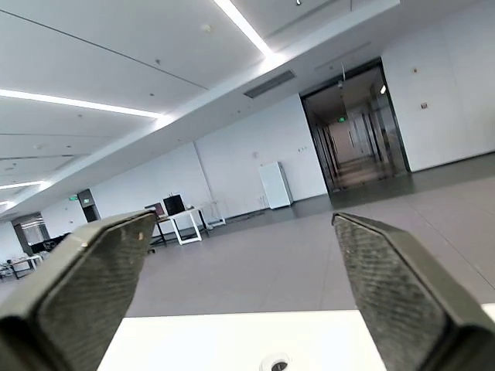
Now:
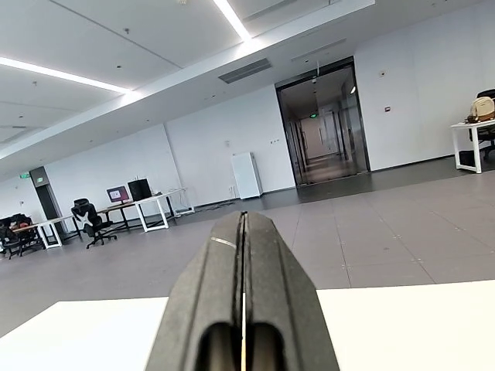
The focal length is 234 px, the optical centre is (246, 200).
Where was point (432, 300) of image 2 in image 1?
out of view
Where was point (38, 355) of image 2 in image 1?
out of view
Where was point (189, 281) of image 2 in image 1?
on the gripper
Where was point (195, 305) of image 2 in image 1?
out of view
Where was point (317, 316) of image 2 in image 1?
on the gripper
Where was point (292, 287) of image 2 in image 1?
on the gripper
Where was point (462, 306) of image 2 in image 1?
out of view
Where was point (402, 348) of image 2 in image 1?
out of view
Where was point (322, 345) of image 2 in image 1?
on the gripper
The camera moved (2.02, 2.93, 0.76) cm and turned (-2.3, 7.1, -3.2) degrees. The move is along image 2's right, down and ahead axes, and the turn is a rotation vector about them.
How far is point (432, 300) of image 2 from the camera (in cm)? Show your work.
Same point in image 1: out of view, so can't triangulate
Estimated depth ≈ 36.9 cm
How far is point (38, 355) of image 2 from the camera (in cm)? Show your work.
Same point in image 1: out of view, so can't triangulate
Estimated depth ≈ 50.0 cm
